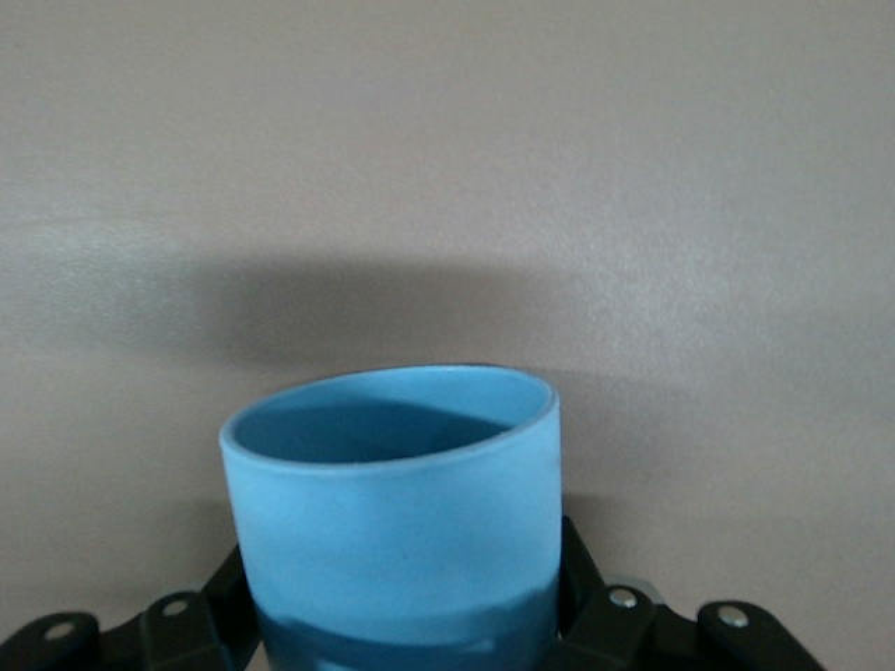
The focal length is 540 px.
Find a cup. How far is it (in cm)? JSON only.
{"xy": [396, 492], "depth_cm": 9.7}
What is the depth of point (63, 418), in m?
0.172
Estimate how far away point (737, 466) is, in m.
0.160
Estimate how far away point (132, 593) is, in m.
0.174
